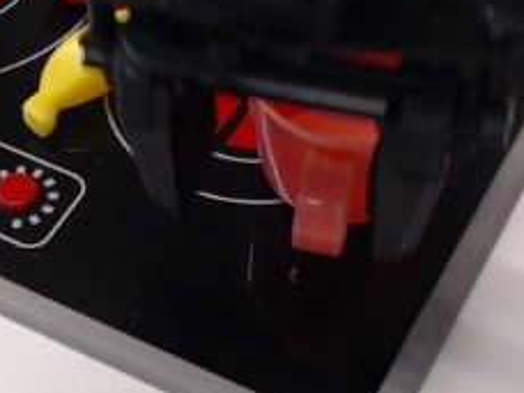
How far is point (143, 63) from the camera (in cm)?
31.9
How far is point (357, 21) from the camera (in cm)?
30.2
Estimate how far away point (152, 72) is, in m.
0.32
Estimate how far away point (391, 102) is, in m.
0.31
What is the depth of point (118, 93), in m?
0.33
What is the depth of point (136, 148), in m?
0.34
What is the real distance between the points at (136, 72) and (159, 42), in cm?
0.9
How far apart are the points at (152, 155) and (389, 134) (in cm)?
6.2
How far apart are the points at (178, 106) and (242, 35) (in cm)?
3.6
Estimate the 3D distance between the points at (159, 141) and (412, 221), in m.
0.06
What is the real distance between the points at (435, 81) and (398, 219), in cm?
3.7
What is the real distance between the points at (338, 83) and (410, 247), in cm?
4.5
